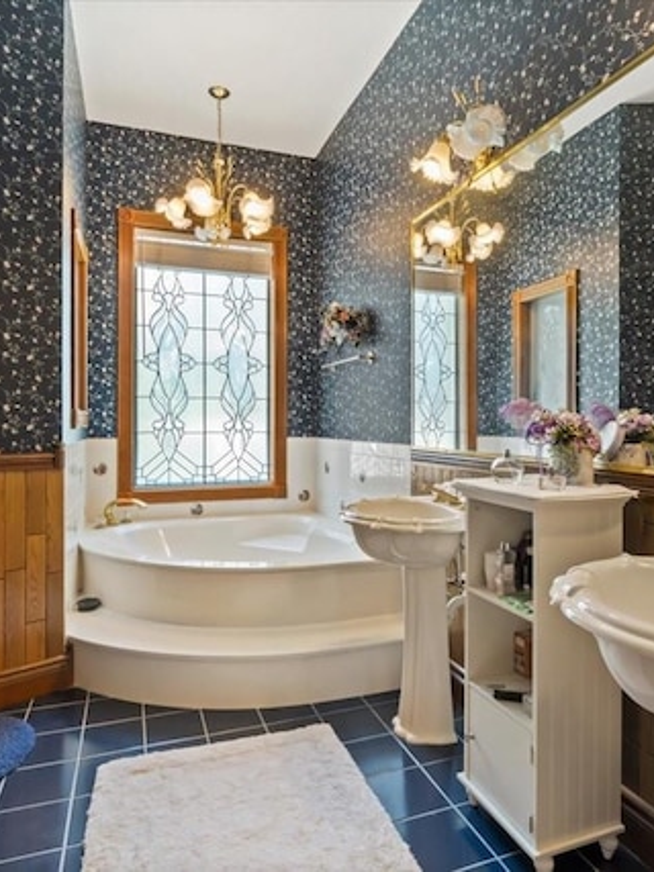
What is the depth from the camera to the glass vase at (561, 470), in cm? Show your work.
Opposite edges: (538, 470), (590, 470)
True size across the line of sight: about 14.6 cm
Size in the image = 590 - 538 = 52 px
Focal length: about 590 px
Depth = focal length * true size / size in the image = 590 * 14.6 / 52 = 165.7 cm
